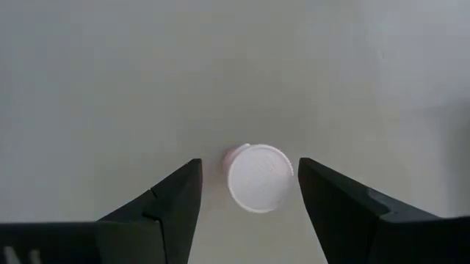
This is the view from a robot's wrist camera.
Measure how far the white cap at (258,178) is from the gripper's fingertips. Measure in cm.
1.9

